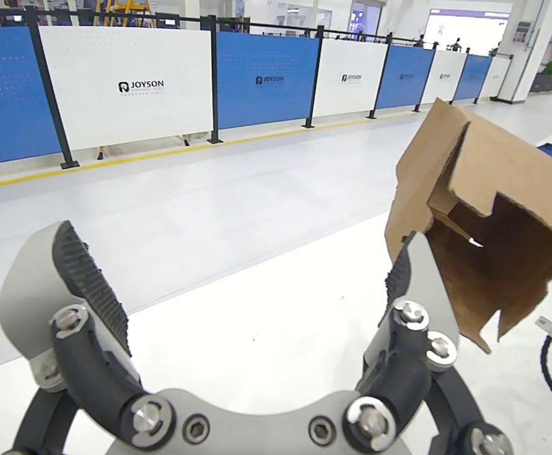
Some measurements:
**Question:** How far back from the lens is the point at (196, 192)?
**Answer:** 2.108 m

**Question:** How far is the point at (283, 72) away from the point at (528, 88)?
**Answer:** 5.039 m

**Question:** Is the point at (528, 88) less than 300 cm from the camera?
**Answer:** no

